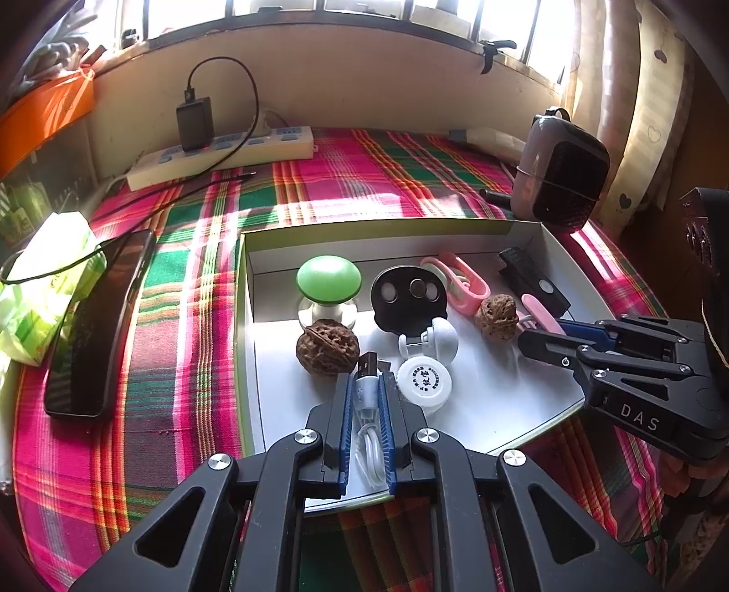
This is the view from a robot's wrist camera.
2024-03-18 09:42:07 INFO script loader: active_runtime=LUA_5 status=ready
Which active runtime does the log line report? LUA_5
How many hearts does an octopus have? Three hearts
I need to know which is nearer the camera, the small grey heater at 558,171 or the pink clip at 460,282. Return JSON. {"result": "pink clip"}
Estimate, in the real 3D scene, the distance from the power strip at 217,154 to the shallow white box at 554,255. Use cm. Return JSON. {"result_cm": 37.0}
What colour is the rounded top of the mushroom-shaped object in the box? Bright green
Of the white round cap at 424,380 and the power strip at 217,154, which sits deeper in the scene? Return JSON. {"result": "power strip"}
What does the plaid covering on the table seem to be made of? It seems to be made of woven fabric.
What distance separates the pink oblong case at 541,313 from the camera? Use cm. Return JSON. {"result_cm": 15.1}
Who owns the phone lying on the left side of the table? Can't tell from the photo
